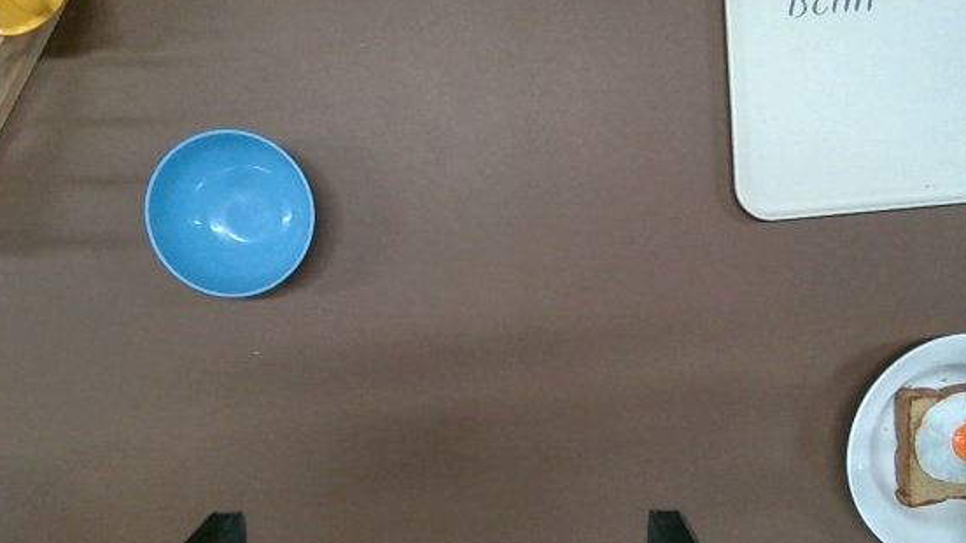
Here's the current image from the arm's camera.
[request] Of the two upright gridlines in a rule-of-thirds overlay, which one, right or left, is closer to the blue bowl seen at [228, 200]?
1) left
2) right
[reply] 1)
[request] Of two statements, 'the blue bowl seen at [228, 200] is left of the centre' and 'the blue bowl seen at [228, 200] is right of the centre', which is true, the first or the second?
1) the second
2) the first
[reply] 2)
